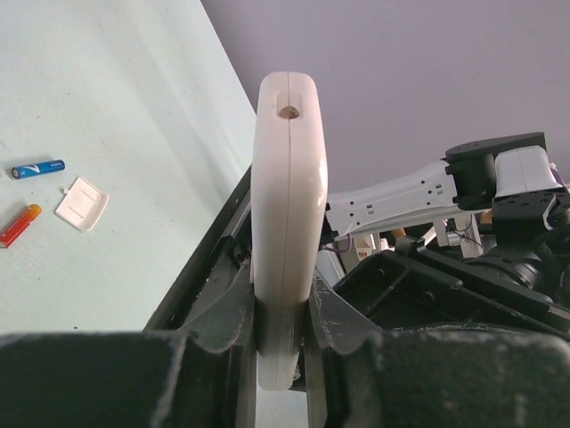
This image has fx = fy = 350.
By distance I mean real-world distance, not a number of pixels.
Query: How far is the spot at (x=390, y=69) away from the spot at (x=500, y=90)?
Result: 223 millimetres
Query: Tell me how far it is between the spot at (x=127, y=42) and the spot at (x=530, y=75).
Result: 714 millimetres
Query: When you look at this photo, can you tell me which of the two, the spot at (x=127, y=42) or the spot at (x=534, y=45), is positioned farther away from the camera that took it?
Result: the spot at (x=534, y=45)
Query: Would you say the spot at (x=496, y=101) sits under 480 millimetres away from the camera?
Result: no
